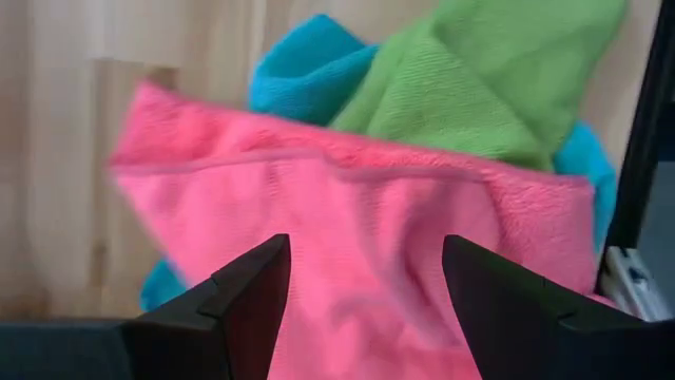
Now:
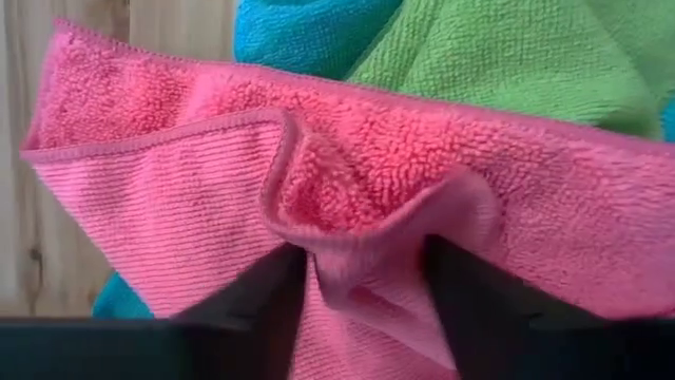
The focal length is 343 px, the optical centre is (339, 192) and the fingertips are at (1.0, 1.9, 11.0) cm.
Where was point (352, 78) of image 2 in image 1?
[332, 126]
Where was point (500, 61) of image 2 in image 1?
[429, 120]
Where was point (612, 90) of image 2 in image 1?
[505, 138]
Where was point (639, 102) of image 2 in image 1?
[525, 146]
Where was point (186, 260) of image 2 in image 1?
[219, 248]
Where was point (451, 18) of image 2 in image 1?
[395, 93]
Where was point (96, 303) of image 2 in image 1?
[144, 287]
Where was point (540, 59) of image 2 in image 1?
[455, 119]
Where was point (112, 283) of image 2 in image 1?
[155, 270]
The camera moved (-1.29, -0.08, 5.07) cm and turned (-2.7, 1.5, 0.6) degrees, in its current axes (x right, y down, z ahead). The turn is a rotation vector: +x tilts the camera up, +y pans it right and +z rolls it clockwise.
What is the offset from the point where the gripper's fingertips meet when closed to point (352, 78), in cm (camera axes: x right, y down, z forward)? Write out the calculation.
Same point in image 1: (332, 126)
Lens distortion: small
With the camera's turn undone = (332, 126) rotated by (2.7, -1.5, -0.6) degrees = (322, 109)
Parallax in y = 109 - 78 = 31 px
Pixels from centre = 109 - 192 = -83 px
Depth = (focal length * move down - pixels from centre * move ahead) / parallax = (343 * (-0.08) - (-83) * 5.07) / 31 = (-27.44 - (-420.81)) / 31 = 393.37 / 31 = 12.7 cm
Right of the camera = (x - centre x) * depth / focal length = (352 - 339) * 12.7 / 343 = 0.5 cm
Down from the camera = (y - centre y) * depth / focal length = (78 - 192) * 12.7 / 343 = -4.2 cm
From the fingertips = (right, down, depth) - fingertips = (0.5, -4.2, 12.7) - (1.0, 1.9, 11.0) = (-0.5, -6.1, 1.7) cm
Would the fingertips close on that exact spot? no
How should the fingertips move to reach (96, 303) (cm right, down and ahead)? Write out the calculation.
Same point in image 1: (144, 287)
Lens distortion: small
With the camera's turn undone = (144, 287) rotated by (2.7, -1.5, -0.6) degrees = (135, 273)
Parallax in x = 135 - 96 = 39 px
Pixels from centre = 135 - 339 = -204 px
Depth = (focal length * move right - pixels from centre * move ahead) / parallax = (343 * (-1.29) - (-204) * 5.07) / 39 = (-442.47 - (-1034.28)) / 39 = 591.81 / 39 = 15.2 cm
Right of the camera: about -11.0 cm
Down from the camera: about 4.9 cm
From the fingertips = (right, down, depth) - fingertips = (-11.0, 4.9, 15.2) - (1.0, 1.9, 11.0) = (-12.0, 3.0, 4.2) cm
Would the fingertips close on that exact spot? no
